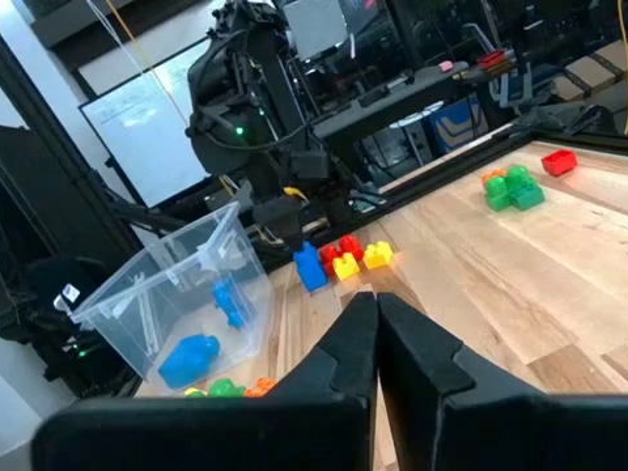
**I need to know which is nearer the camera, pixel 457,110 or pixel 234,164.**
pixel 234,164

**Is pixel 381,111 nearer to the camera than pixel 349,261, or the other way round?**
pixel 349,261

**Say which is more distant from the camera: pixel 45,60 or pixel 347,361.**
pixel 45,60

